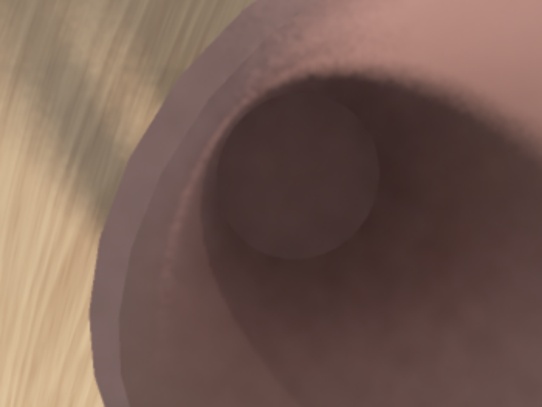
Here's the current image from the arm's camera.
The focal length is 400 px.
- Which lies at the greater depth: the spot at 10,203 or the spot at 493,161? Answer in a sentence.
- The spot at 10,203 is the more distant one.
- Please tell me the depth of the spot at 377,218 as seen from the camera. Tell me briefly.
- 5.5 inches, roughly.
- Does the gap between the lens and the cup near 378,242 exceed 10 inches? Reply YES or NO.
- NO
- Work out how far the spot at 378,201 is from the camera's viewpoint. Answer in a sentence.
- I'd estimate 5.6 inches.
